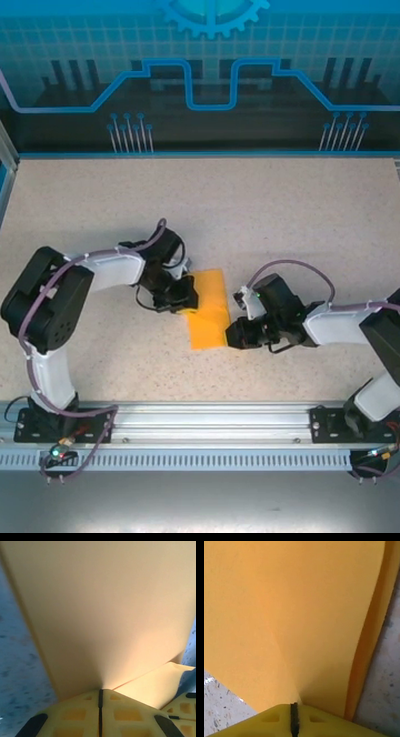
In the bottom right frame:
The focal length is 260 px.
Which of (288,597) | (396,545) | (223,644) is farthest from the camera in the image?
(223,644)

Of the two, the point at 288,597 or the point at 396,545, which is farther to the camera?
the point at 288,597

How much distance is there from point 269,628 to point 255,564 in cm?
2.5

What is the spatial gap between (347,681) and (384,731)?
0.017 meters

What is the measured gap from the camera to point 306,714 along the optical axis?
83mm

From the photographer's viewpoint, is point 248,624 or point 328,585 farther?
point 248,624

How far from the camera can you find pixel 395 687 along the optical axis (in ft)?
0.242

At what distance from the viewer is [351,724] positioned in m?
0.077

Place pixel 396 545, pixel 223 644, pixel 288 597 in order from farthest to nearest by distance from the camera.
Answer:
pixel 223 644, pixel 288 597, pixel 396 545

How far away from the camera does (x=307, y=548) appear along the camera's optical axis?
0.267 ft

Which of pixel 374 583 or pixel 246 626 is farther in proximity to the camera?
pixel 246 626

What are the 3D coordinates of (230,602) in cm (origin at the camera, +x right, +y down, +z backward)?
(-3.1, -1.6, -11.3)

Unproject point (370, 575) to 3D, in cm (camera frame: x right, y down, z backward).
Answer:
(1.8, -1.7, -7.0)

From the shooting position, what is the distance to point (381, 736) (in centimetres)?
7.0

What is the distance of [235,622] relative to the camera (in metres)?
0.113

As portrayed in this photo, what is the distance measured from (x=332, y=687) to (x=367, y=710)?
12mm

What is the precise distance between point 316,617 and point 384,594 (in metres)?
0.023

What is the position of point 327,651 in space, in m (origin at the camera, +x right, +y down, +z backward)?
(0.008, 0.004, -0.083)

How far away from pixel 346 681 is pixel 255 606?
46mm

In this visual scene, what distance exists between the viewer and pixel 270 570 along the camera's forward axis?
0.093m

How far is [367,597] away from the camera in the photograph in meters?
0.072

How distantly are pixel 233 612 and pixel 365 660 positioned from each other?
63mm

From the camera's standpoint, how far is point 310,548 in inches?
3.17
